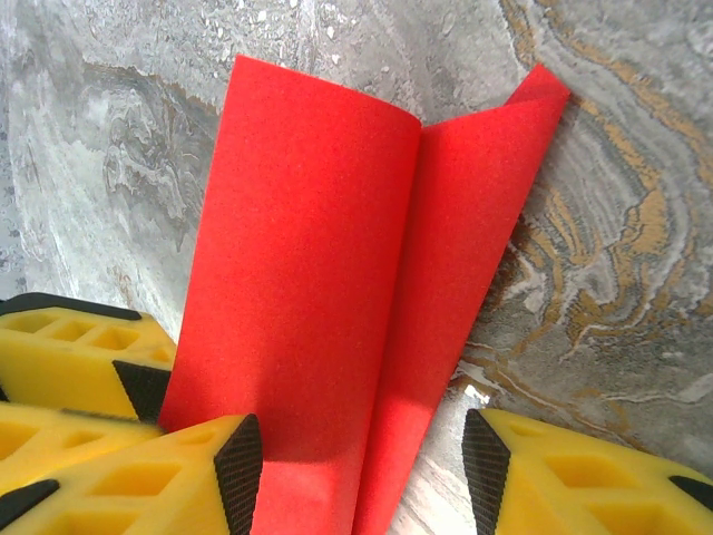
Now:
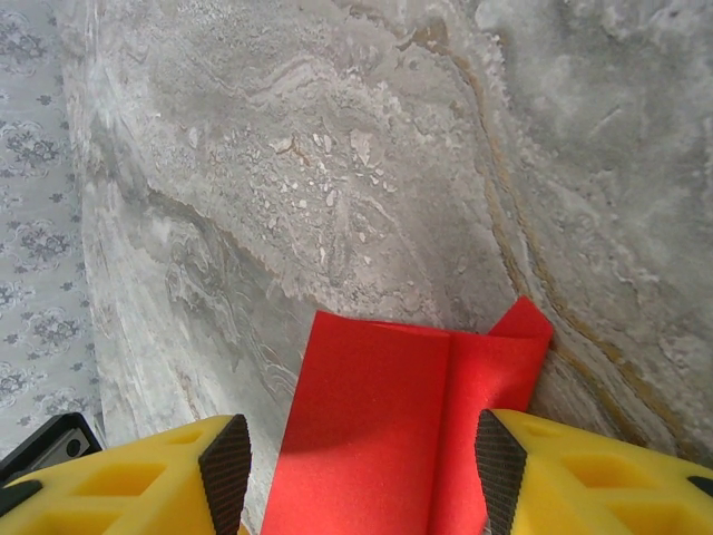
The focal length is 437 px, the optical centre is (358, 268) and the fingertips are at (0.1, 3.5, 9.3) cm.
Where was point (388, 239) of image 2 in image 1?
[361, 23]
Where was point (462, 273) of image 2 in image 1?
[448, 34]
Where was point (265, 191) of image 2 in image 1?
[218, 16]
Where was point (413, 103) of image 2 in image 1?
out of view
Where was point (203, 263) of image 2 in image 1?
[145, 133]
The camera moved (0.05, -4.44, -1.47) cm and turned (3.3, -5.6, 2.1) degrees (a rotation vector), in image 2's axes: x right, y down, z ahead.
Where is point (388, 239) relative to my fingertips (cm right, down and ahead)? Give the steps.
In image 1: (361, 23)
Lens distortion: small
With the camera's turn undone = (361, 23) rotated by (-3.3, 5.6, -2.1) degrees = (395, 53)
Shift in y = 53 − 239 = -186 px
Pixels from centre = 53 − 268 = -215 px
Depth = (focal length × move down − pixels from centre × move ahead) ÷ shift = (437 × (-4.44) − (-215) × (-1.47)) ÷ (-186) = (-1940.28 − 316.05) ÷ (-186) = -2256.33 ÷ (-186) = 12.1 cm
Right of the camera = (x − centre x) × depth ÷ focal length = (388 − 358) × 12.1 ÷ 437 = 0.8 cm
Down from the camera = (y − centre y) × depth ÷ focal length = (239 − 268) × 12.1 ÷ 437 = -0.8 cm
From the fingertips = (right, down, depth) − fingertips = (0.8, -0.8, 12.1) − (0.1, 3.5, 9.3) = (0.7, -4.3, 2.8) cm
Is that point where the fingertips would close? no
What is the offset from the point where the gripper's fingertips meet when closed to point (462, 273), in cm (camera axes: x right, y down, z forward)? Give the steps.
In image 1: (448, 34)
Lens distortion: small
With the camera's turn undone = (448, 34) rotated by (-3.3, 5.6, -2.1) degrees = (482, 56)
Shift in y = 56 − 273 = -217 px
Pixels from centre = 56 − 268 = -212 px
Depth = (focal length × move down − pixels from centre × move ahead) ÷ shift = (437 × (-4.44) − (-212) × (-1.47)) ÷ (-217) = (-1940.28 − 311.64) ÷ (-217) = -2251.92 ÷ (-217) = 10.4 cm
Right of the camera = (x − centre x) × depth ÷ focal length = (462 − 358) × 10.4 ÷ 437 = 2.5 cm
Down from the camera = (y − centre y) × depth ÷ focal length = (273 − 268) × 10.4 ÷ 437 = 0.1 cm
From the fingertips = (right, down, depth) − fingertips = (2.5, 0.1, 10.4) − (0.1, 3.5, 9.3) = (2.4, -3.4, 1.1) cm
Is that point where the fingertips would close? no
